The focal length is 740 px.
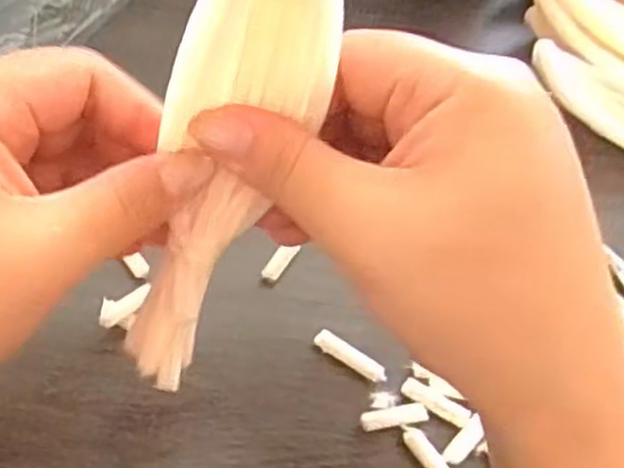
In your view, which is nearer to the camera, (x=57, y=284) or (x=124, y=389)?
(x=57, y=284)

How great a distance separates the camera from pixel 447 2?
0.44m

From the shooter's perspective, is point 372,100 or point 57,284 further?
point 372,100

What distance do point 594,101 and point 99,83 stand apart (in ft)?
0.89

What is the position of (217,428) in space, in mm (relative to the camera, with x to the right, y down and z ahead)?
(-38, 77, 284)

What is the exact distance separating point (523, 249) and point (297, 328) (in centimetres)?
14.7

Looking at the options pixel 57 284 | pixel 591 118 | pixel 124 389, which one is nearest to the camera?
pixel 57 284

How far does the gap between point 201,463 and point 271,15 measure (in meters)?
0.17

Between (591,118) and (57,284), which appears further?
(591,118)

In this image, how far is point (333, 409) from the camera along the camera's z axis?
0.983 ft

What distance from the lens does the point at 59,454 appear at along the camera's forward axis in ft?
0.87

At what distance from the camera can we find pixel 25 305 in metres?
0.18

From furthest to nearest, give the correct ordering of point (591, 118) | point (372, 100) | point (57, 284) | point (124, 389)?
point (591, 118), point (124, 389), point (372, 100), point (57, 284)

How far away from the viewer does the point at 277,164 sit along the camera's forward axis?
7.96 inches

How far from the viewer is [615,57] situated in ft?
1.34

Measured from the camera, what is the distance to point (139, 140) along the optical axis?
216 mm

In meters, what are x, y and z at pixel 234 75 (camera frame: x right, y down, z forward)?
(-0.022, -0.044, 0.205)

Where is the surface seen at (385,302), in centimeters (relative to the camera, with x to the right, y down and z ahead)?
(1.7, 1.7, 18.8)

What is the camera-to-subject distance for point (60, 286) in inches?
7.35

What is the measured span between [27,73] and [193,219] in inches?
2.62

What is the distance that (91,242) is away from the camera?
190 millimetres

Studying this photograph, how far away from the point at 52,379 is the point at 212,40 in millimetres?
160

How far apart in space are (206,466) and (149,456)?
2.2cm
